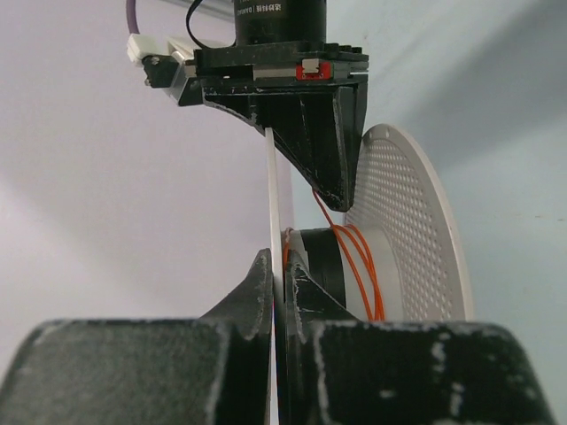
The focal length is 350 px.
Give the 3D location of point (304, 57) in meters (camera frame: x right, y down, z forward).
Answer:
(0.009, -0.081, 0.177)

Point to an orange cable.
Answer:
(372,279)

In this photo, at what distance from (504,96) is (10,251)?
23.03 inches

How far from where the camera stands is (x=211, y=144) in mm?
611

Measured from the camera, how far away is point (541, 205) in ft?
0.846

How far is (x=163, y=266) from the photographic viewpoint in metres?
0.520

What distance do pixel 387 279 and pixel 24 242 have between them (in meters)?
0.486

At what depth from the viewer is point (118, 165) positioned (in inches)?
21.03

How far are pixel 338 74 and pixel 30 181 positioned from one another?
19.00 inches

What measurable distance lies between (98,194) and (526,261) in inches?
20.84

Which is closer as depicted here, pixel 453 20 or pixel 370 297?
pixel 370 297

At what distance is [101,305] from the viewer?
1.550ft

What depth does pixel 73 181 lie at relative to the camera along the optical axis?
1.645 feet

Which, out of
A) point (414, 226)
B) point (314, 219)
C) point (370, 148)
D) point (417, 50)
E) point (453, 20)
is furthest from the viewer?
point (314, 219)

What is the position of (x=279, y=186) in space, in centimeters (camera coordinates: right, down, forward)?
(-1.3, -5.3, 64.1)

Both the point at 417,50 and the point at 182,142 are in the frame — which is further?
the point at 182,142

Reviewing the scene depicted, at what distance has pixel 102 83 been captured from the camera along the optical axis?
0.559 metres

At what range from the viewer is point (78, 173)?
507 mm
